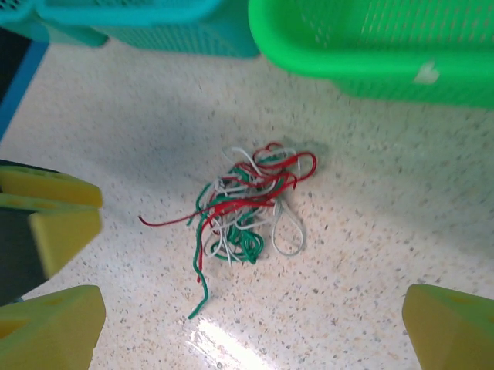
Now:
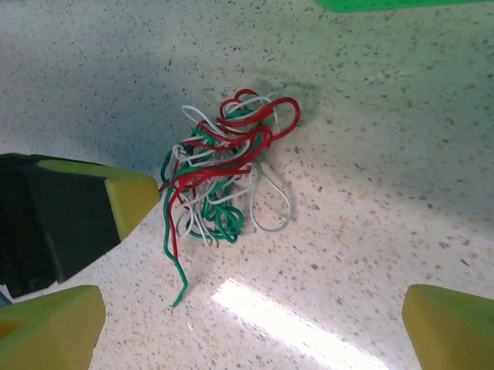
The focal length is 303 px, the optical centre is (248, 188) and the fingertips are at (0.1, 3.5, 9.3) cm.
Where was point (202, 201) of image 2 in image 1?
[228, 228]
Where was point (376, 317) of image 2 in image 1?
[363, 338]
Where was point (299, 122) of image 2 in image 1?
[314, 172]
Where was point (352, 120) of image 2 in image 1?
[356, 176]
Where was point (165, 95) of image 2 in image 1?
[205, 138]
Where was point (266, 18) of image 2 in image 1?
[296, 92]
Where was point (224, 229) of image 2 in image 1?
[247, 251]
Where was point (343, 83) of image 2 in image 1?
[351, 148]
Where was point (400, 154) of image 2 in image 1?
[390, 207]
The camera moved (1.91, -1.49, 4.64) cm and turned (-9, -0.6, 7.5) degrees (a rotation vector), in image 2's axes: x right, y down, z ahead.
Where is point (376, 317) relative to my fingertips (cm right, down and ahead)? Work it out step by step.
In image 1: (363, 338)
Lens distortion: small
Without the rotation = (363, 338) rotated by (9, 0.6, -7.5) degrees = (375, 268)
Shift in y = 268 - 317 = -49 px
Pixels from centre = 268 - 188 = 80 px
Depth = (focal length * move down - pixels from centre * move ahead) / shift = (303 * (-1.49) - 80 * 4.64) / (-49) = (-451.47 - 371.2) / (-49) = -822.67 / (-49) = 16.8 cm
Right of the camera ≈ 7.2 cm
Down from the camera ≈ 7.3 cm
From the fingertips = (right, down, depth) - fingertips = (7.2, 7.3, 16.8) - (0.1, 3.5, 9.3) = (7.1, 3.8, 7.5) cm
Would closing now pinch that exact spot? no
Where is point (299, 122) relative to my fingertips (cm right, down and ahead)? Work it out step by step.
In image 1: (314, 172)
Lens distortion: small
Without the rotation = (314, 172) rotated by (9, 0.6, -7.5) degrees = (313, 114)
Shift in x = 313 - 299 = 14 px
Pixels from centre = 313 - 248 = 65 px
Depth = (focal length * move right - pixels from centre * move ahead) / shift = (303 * 1.91 - 65 * 4.64) / 14 = (578.73 - 301.6) / 14 = 277.13 / 14 = 19.8 cm
Right of the camera = (x - centre x) * depth / focal length = (299 - 248) * 19.8 / 303 = 3.3 cm
Down from the camera = (y - centre y) * depth / focal length = (122 - 188) * 19.8 / 303 = -4.3 cm
From the fingertips = (right, down, depth) - fingertips = (3.3, -4.3, 19.8) - (0.1, 3.5, 9.3) = (3.2, -7.8, 10.5) cm
Would closing now pinch that exact spot? no
